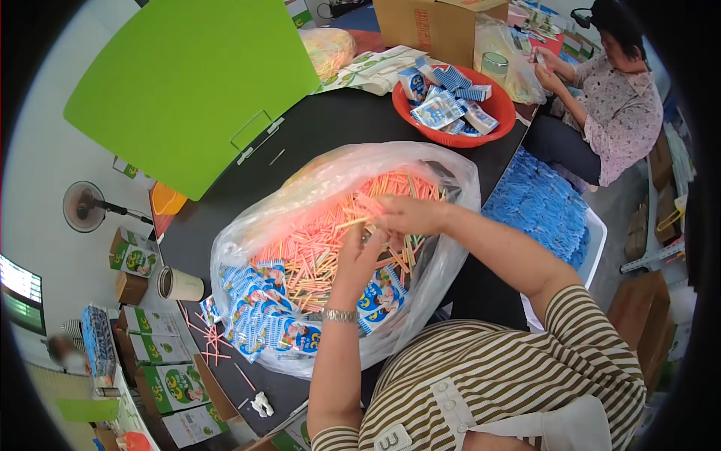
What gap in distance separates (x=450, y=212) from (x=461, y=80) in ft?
1.19

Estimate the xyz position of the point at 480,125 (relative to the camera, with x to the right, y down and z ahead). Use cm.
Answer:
(28.5, -23.6, 41.0)

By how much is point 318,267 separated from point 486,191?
391 mm

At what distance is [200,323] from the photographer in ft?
1.66

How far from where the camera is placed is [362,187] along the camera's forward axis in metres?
0.49

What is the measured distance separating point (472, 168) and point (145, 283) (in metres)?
2.51

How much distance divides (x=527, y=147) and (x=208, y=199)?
3.615 ft

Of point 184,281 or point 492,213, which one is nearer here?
point 184,281

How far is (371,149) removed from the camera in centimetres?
37.7

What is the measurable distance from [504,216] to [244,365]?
79.8 centimetres

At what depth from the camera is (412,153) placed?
35.4 cm

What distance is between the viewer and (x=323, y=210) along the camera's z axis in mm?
476

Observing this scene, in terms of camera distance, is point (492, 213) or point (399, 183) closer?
point (399, 183)

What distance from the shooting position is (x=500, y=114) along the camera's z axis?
412mm

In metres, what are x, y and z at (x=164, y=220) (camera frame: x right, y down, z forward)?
(-0.751, -0.048, 0.701)

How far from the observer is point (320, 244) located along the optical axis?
470 mm

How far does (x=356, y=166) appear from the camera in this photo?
38.6 cm

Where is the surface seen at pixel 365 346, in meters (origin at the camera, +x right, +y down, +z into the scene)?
(0.025, 0.210, 0.390)

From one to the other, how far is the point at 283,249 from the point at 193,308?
366mm

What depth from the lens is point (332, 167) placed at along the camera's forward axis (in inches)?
15.92
